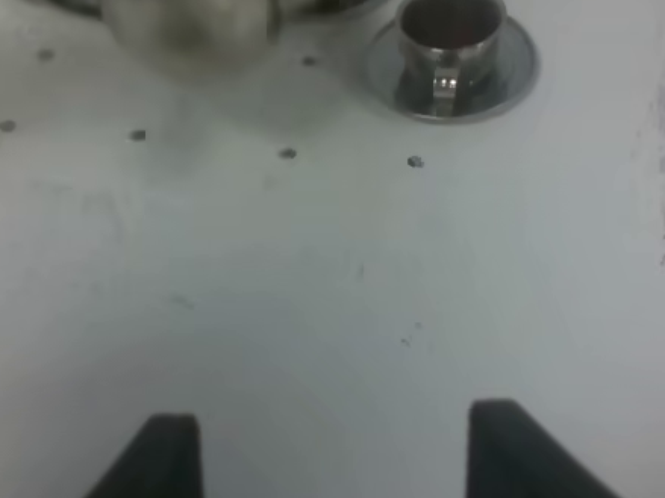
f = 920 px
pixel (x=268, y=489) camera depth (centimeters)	37
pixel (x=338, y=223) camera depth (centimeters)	46
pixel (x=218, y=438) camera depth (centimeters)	39
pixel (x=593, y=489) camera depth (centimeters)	10
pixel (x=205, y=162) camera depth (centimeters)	49
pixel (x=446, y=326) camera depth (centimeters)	41
